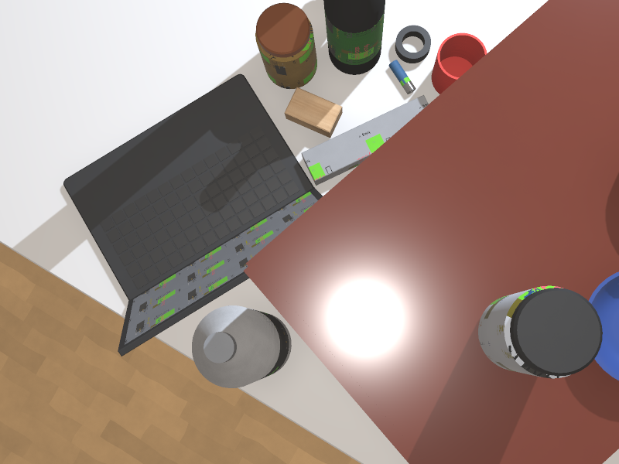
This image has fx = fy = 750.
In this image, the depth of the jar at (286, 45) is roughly 95 cm.
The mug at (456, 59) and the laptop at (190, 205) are 43 cm apart.
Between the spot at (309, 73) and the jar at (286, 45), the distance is 10 cm.
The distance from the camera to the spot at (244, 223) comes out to 105 cm.
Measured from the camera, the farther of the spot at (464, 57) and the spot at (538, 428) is the spot at (464, 57).
